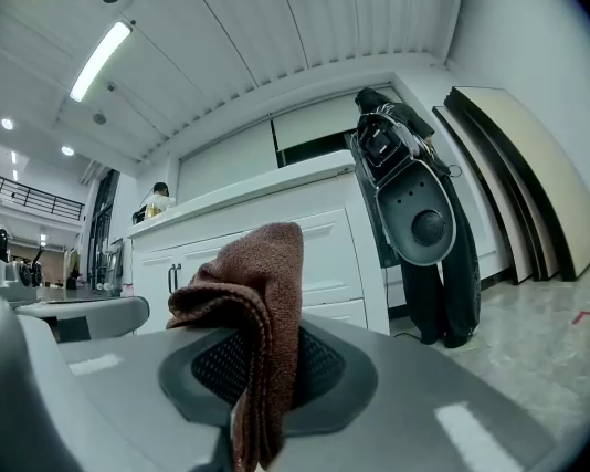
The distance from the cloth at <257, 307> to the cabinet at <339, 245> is 35.4 cm.
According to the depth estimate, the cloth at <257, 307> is 7.3 cm from the camera.
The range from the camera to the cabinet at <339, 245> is 40.4 cm.
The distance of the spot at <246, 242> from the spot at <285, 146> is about 208.4 cm.
